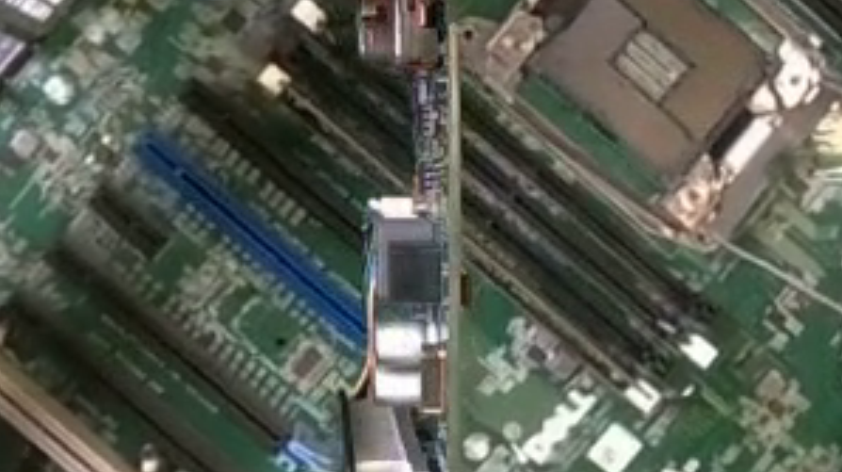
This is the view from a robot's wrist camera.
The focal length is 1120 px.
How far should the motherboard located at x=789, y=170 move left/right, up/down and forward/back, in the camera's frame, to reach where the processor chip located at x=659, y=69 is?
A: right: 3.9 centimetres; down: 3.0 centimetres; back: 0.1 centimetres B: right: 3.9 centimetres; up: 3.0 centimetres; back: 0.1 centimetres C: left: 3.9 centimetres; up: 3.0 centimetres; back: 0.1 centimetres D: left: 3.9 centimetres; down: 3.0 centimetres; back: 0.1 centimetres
C

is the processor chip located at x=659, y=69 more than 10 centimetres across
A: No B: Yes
A

